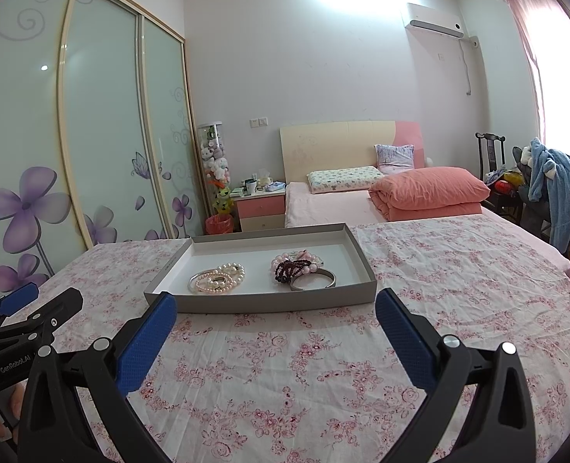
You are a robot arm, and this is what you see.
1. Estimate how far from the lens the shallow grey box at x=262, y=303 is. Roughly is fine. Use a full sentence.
The estimated depth of the shallow grey box at x=262, y=303 from the camera is 29 cm.
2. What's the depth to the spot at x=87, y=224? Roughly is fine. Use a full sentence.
The photo places the spot at x=87, y=224 at a depth of 90 cm.
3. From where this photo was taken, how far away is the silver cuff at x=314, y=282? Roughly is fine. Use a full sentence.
The silver cuff at x=314, y=282 lies at roughly 35 cm from the camera.
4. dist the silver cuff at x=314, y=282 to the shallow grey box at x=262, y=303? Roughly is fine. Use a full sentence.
The silver cuff at x=314, y=282 and the shallow grey box at x=262, y=303 sit about 10 cm from each other.
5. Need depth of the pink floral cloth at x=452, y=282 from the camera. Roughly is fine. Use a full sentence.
The distance between the lens and the pink floral cloth at x=452, y=282 is 29 cm.
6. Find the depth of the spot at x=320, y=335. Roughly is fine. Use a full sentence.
The depth of the spot at x=320, y=335 is 25 cm.
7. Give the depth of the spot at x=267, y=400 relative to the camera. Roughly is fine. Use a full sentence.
In camera coordinates, the spot at x=267, y=400 has a depth of 18 cm.
